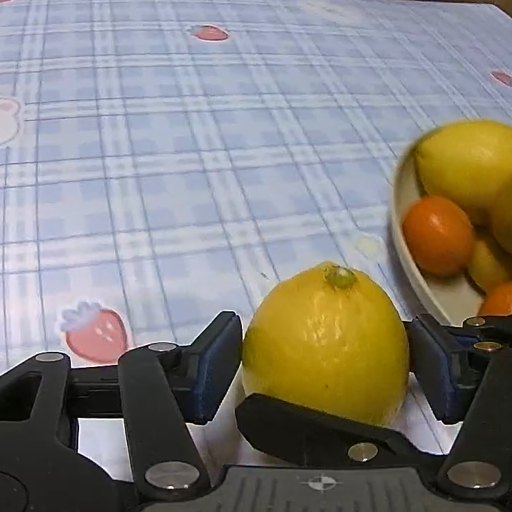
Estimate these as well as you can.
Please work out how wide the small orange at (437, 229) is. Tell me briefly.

Close to 1.2 inches.

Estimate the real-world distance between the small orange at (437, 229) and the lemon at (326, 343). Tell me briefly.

It's about 4.3 inches.

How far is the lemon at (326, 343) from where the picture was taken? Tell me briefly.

It's roughly 5.1 inches from the lens.

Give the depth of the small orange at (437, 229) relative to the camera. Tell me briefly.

The camera is 8.8 inches from the small orange at (437, 229).

